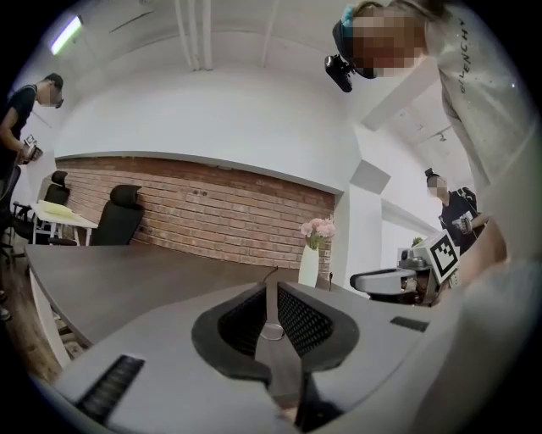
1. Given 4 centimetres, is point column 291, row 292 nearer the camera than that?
No
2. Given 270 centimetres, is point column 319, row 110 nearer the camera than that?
Yes
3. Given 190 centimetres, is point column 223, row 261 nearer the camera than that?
Yes
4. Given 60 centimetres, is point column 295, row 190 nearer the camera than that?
No
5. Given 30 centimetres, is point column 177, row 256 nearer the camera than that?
No
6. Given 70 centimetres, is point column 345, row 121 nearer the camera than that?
No
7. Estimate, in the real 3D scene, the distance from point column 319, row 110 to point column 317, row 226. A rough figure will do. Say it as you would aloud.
One hundred forty-six centimetres
